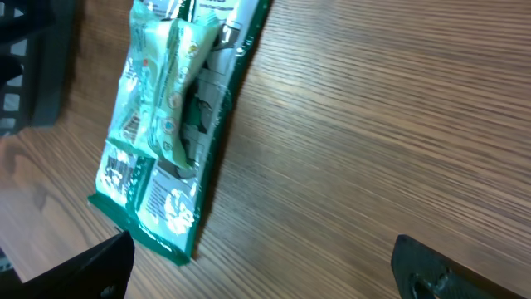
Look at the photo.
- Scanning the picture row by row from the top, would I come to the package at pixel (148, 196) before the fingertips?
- yes
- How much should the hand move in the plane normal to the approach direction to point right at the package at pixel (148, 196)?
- 10.7 centimeters to the left and 7.2 centimeters down
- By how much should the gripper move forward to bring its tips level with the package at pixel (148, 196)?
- 13.5 centimeters
